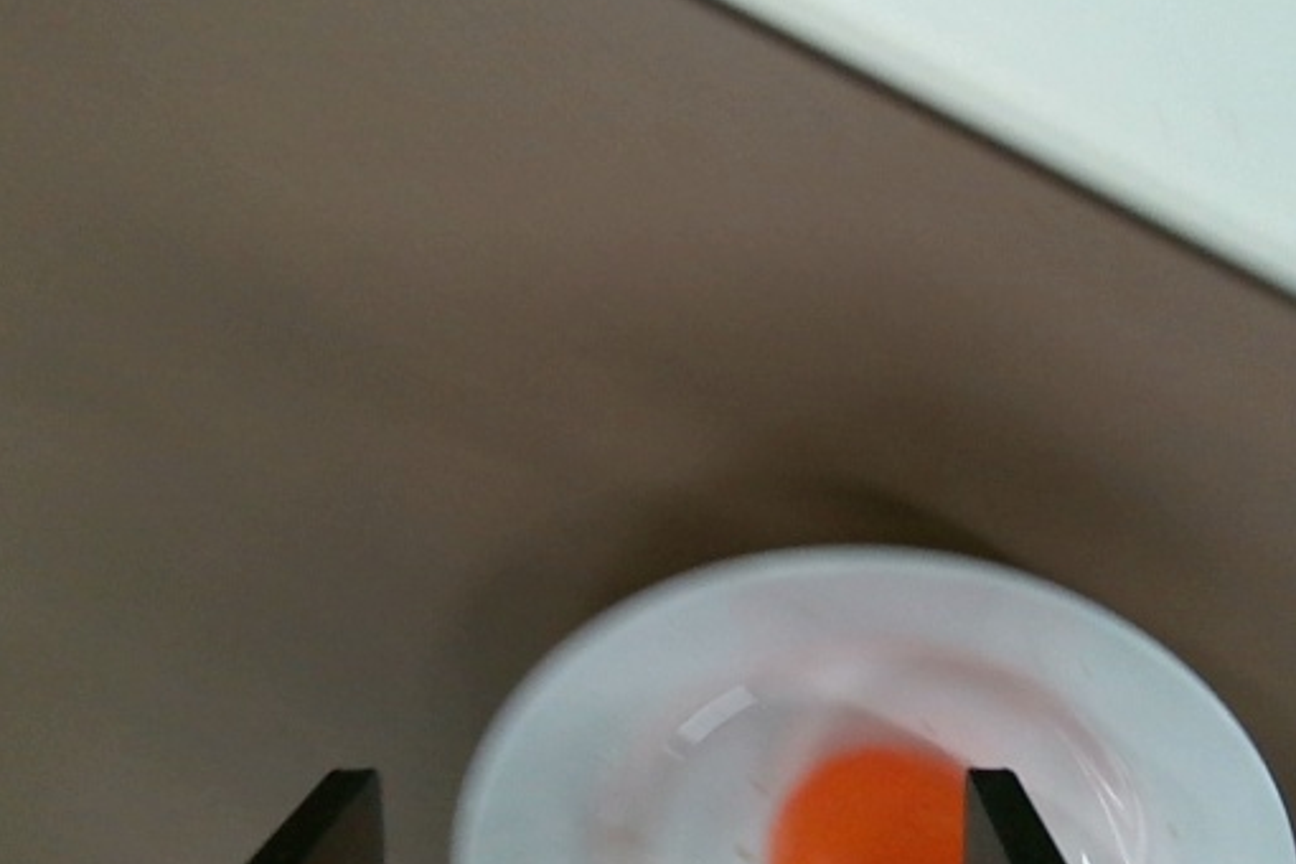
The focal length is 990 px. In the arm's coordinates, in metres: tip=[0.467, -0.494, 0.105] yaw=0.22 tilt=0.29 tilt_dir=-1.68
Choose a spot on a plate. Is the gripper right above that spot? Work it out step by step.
Plate: at (631, 776)
Spot straight below the gripper: (736, 504)
Gap right in the image ≈ -0.031 m
Gap up in the image ≈ -0.077 m
Image right, in the arm's axes = (cos(yaw), sin(yaw)) = (cos(0.22), sin(0.22)) = (0.976, 0.218)
Image up, in the arm's axes = (-sin(yaw), cos(yaw)) = (-0.218, 0.976)
Move = gap right · image right + gap up · image up = -0.031 · (0.976, 0.218) + (-0.077) · (-0.218, 0.976) = (-0.013, -0.082) m
Target = tip + move = (0.467, -0.494) + (-0.013, -0.082) = (0.454, -0.576) m
Length of the move = √((-0.013)² + (-0.082)²) = 0.083 m
Lined up (within 0.02 m)? 0.083 ≥ 0.02, so no
